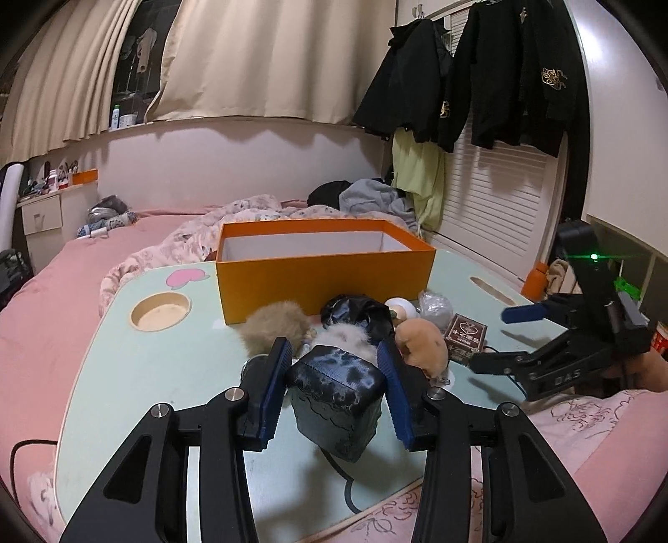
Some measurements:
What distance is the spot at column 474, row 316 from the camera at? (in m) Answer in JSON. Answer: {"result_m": 0.283}
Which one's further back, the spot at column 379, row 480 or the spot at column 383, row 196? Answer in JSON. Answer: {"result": "spot at column 383, row 196"}
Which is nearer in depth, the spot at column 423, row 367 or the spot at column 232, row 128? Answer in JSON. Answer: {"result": "spot at column 423, row 367"}
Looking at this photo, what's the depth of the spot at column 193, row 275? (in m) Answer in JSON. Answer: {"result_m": 0.317}
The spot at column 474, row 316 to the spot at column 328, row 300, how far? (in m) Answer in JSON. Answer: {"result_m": 0.185}
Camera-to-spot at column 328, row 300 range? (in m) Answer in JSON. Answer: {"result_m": 0.259}
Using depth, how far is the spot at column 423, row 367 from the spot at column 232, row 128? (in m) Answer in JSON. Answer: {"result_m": 1.505}
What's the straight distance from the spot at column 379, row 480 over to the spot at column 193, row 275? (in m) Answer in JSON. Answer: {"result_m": 0.322}
